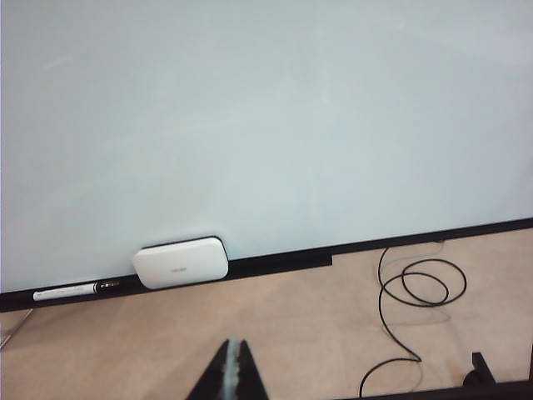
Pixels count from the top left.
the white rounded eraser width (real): 6 centimeters.
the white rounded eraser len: 14 centimeters.
